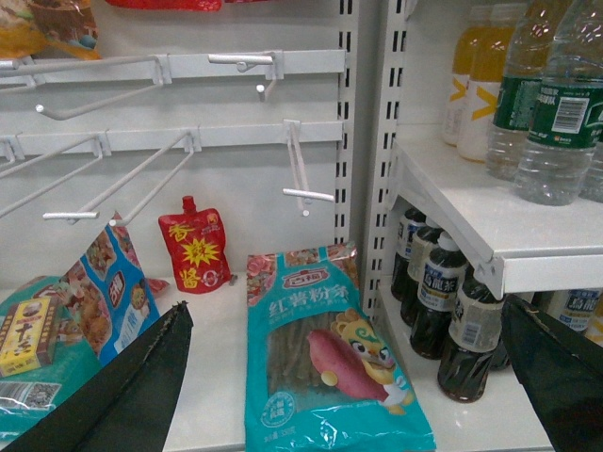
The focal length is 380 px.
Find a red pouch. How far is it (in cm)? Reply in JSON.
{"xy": [193, 234], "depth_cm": 61.9}
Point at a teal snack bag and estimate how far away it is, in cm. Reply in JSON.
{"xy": [30, 395], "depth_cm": 42.4}
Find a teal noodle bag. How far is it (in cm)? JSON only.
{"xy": [330, 390], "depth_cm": 43.6}
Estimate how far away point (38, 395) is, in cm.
42.5
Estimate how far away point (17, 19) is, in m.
0.451
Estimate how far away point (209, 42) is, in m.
0.516
